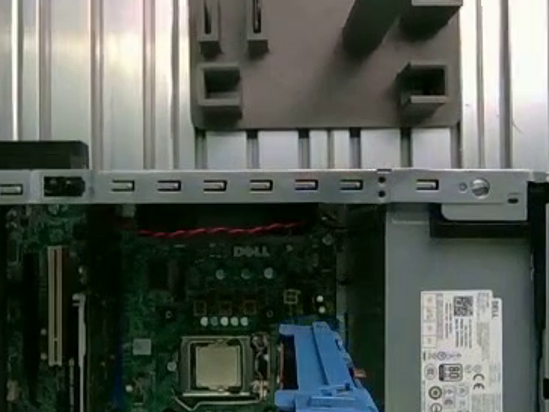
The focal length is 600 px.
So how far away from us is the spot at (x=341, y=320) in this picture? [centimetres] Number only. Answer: 44.5
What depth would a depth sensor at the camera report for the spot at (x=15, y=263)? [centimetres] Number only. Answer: 44.0
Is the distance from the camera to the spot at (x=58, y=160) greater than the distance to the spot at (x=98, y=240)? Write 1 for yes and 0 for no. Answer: 0
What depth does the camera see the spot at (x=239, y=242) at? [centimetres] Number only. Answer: 44.4
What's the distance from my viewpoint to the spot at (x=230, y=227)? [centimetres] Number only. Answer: 29.7
